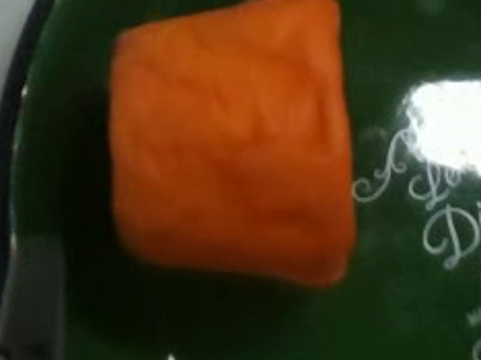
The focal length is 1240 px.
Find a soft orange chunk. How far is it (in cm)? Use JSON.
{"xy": [233, 138], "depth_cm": 23.9}
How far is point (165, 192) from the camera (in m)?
0.240
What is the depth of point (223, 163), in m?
0.239
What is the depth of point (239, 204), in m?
0.239
